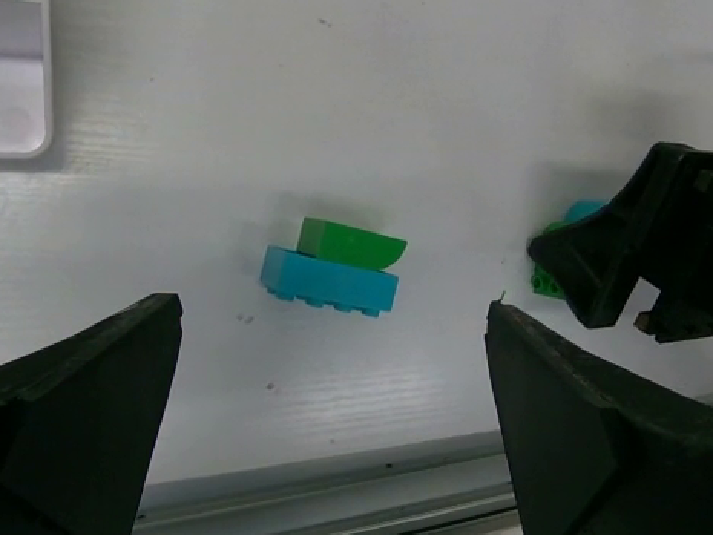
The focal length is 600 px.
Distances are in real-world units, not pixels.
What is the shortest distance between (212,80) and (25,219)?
108 millimetres

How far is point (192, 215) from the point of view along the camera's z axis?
0.978ft

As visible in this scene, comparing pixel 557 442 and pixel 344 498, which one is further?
pixel 344 498

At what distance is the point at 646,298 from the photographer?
426mm

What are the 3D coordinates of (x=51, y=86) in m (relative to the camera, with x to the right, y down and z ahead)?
(-0.132, -0.078, 0.256)

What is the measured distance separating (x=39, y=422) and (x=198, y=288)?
0.222 m

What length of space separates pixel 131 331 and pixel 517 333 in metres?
0.077

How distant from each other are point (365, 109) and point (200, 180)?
0.098 m

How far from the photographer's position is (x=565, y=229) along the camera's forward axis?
34.5cm

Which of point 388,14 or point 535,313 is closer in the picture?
point 388,14

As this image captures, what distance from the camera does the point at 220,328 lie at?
1.021 ft

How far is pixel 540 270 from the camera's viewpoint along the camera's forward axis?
378 millimetres

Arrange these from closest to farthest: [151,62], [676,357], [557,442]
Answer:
[557,442], [151,62], [676,357]

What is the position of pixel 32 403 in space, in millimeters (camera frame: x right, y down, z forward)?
(-45, 19, 83)

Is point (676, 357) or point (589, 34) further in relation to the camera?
point (676, 357)

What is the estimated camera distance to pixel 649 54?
0.407 meters

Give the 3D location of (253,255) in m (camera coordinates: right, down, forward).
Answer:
(-0.053, -0.007, 0.313)

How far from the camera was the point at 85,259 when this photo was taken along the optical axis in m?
0.281

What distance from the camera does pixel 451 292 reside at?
365mm

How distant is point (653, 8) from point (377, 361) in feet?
1.000

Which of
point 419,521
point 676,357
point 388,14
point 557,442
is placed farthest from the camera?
point 676,357

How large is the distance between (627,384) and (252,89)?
25.5 cm

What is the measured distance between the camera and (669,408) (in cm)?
8.1
